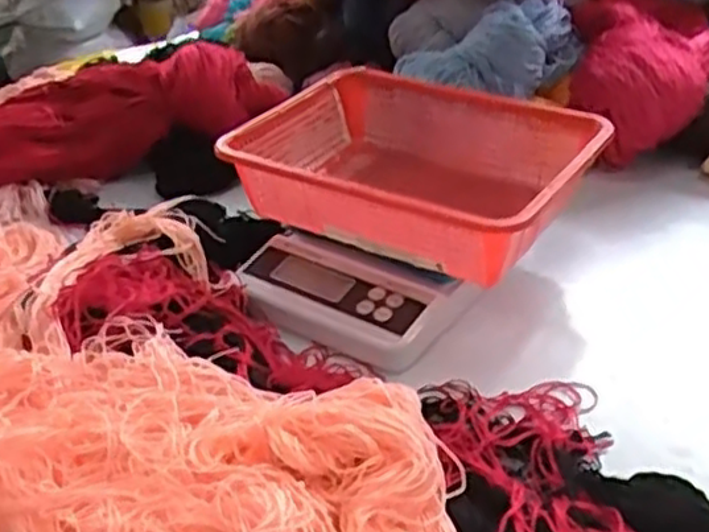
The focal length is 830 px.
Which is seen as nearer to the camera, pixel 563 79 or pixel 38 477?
pixel 38 477

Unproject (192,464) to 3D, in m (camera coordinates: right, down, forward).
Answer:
(-0.080, 0.098, 0.416)

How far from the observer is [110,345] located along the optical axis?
52.7 cm

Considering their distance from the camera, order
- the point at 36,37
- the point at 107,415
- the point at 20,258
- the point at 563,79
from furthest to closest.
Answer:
the point at 36,37, the point at 563,79, the point at 20,258, the point at 107,415

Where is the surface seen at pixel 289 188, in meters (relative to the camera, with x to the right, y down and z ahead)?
(-0.048, -0.058, 0.614)

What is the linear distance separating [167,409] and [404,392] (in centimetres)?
12.9

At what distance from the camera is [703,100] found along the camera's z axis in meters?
0.74

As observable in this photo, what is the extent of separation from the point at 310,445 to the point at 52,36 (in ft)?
7.31

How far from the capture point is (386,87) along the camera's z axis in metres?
0.74

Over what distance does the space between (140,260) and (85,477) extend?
0.19 m

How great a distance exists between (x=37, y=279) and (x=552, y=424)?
0.35 metres

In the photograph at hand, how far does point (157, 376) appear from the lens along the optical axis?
1.557 ft

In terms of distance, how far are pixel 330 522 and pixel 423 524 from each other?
0.145 feet

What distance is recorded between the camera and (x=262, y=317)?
0.59m

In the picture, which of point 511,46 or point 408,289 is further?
point 511,46

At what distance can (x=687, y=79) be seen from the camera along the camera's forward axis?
28.36 inches

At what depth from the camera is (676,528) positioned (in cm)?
40.2

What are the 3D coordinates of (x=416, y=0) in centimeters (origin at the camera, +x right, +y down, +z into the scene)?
(6.1, -26.3, 81.4)

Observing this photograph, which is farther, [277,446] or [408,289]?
[408,289]

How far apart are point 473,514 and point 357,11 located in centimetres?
64.6

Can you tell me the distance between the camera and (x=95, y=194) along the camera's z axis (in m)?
0.79

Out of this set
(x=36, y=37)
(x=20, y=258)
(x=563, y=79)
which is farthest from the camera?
(x=36, y=37)

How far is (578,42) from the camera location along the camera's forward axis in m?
0.79
